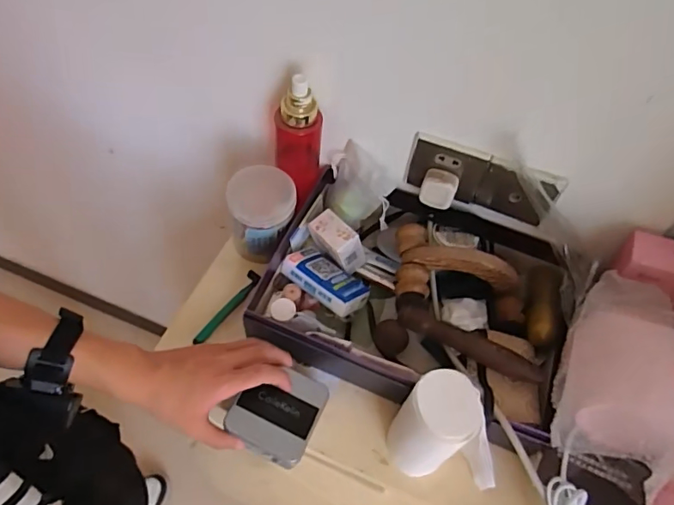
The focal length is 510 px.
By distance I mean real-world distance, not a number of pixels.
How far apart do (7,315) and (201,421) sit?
0.20 meters

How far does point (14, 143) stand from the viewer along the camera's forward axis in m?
1.20

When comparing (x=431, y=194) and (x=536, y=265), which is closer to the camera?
(x=431, y=194)

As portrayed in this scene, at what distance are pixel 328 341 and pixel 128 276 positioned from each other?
1054 millimetres

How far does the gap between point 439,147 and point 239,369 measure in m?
0.33

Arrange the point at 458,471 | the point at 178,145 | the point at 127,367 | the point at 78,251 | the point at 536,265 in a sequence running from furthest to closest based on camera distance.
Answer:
the point at 78,251
the point at 178,145
the point at 536,265
the point at 458,471
the point at 127,367

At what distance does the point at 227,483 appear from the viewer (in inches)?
51.78

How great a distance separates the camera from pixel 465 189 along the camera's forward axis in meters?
0.63

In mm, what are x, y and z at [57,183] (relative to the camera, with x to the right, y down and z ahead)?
(-711, -177, 1271)

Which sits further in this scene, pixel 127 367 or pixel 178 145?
pixel 178 145

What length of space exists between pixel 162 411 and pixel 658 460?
17.54 inches

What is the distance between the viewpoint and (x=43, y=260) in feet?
4.56

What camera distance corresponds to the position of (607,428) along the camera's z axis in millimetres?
469

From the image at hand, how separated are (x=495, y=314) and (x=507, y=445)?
149 mm

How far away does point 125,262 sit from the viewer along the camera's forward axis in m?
1.40

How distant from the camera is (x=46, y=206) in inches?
51.43

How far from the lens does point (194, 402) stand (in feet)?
1.60

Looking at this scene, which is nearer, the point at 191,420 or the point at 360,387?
the point at 191,420

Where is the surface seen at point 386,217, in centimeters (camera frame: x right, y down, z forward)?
(6.7, -4.7, 68.3)

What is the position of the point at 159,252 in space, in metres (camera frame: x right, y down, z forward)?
(-0.487, 0.000, 1.374)

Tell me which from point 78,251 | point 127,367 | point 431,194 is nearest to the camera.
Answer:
point 127,367

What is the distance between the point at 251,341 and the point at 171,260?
931mm

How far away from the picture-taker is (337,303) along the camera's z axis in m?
0.58
